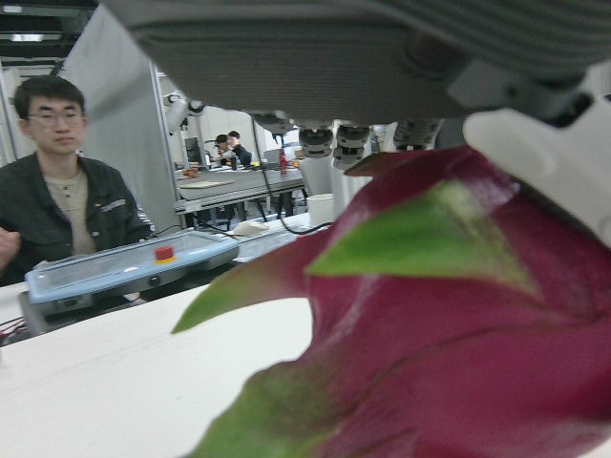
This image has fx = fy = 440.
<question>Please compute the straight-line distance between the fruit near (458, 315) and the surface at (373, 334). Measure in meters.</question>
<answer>0.020</answer>
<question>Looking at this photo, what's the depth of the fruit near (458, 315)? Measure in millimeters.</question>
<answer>101</answer>
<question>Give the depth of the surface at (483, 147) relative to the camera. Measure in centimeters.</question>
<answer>9.7</answer>
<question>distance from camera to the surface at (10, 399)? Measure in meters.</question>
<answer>0.360</answer>
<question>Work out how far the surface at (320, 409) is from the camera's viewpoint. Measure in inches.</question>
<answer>4.8</answer>
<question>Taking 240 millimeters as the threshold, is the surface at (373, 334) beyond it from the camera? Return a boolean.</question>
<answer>false</answer>
